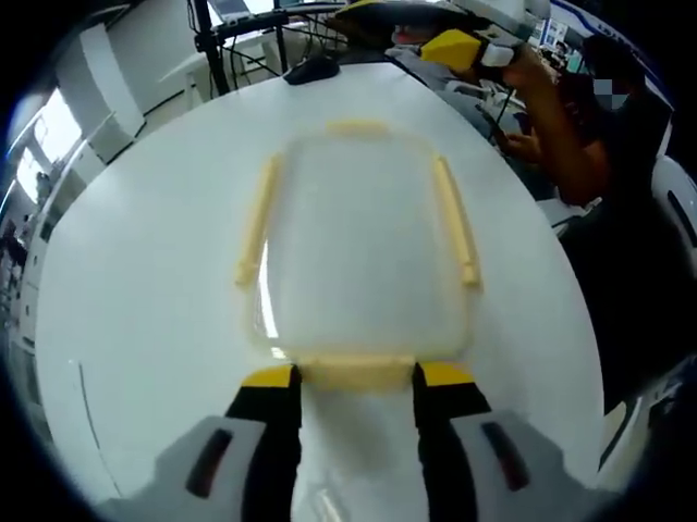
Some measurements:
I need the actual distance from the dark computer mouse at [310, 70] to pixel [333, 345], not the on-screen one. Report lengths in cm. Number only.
39.2

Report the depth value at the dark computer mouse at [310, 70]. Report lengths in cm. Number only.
27.5

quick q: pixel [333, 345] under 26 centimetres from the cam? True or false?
true

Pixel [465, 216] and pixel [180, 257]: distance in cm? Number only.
23.8

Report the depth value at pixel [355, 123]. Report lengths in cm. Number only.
21.9

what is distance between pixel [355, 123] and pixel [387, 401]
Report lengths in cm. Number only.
25.4

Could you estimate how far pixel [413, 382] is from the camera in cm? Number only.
10.4

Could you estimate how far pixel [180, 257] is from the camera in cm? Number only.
15.5

